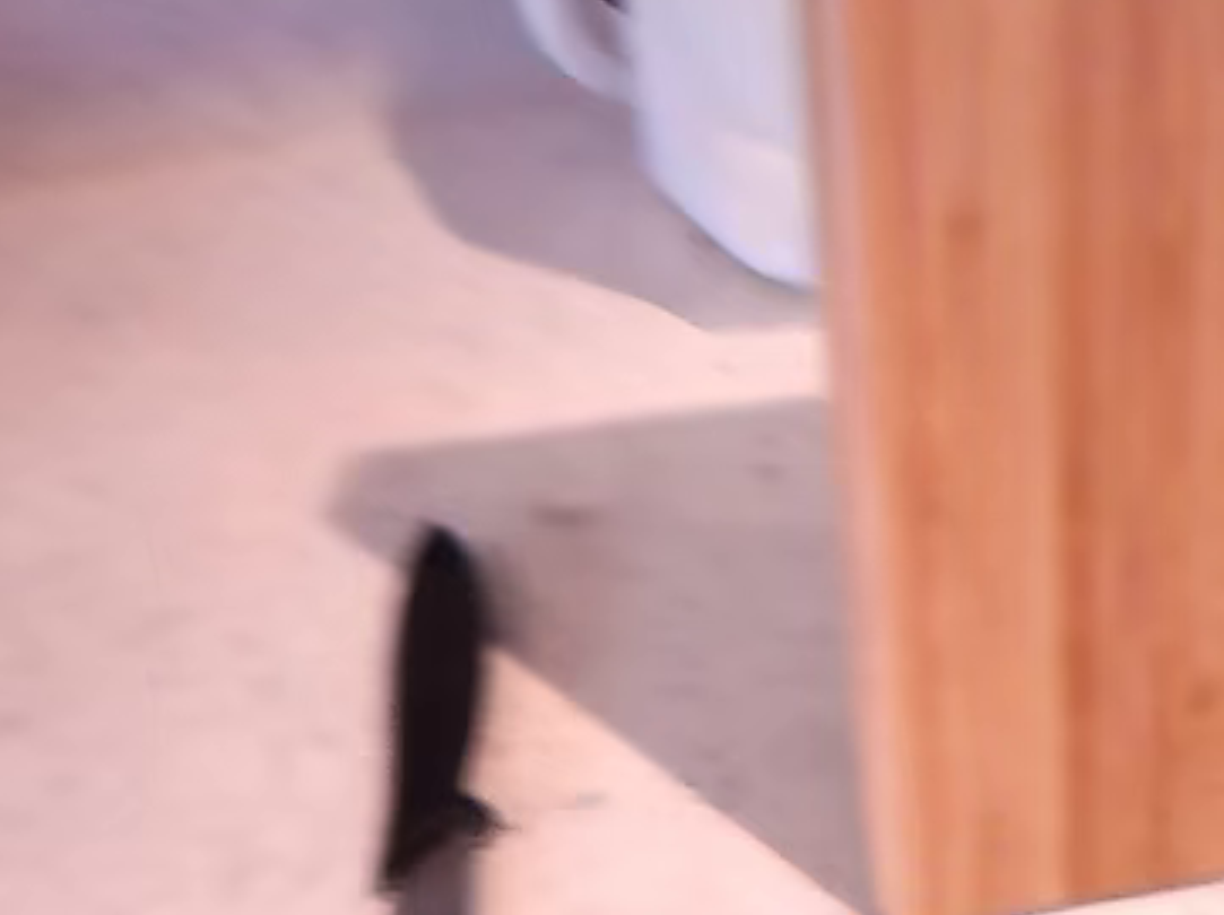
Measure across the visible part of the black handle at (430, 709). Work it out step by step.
Actual span ≈ 2.0 cm
Endpoints: (395, 707), (480, 713)
Apparent span = √((480 − 395)² + (713 − 707)²) = 85 px
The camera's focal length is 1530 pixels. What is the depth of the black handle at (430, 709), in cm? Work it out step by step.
Depth = focal length × actual span ÷ apparent span = 1530 × 2.0 ÷ 85 = 36.0 cm
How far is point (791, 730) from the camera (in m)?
0.369
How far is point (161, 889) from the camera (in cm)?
33.4
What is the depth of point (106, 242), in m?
0.523
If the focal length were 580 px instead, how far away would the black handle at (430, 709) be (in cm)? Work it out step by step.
Depth = focal length × actual span ÷ apparent span = 580 × 2.0 ÷ 85 = 13.6 cm
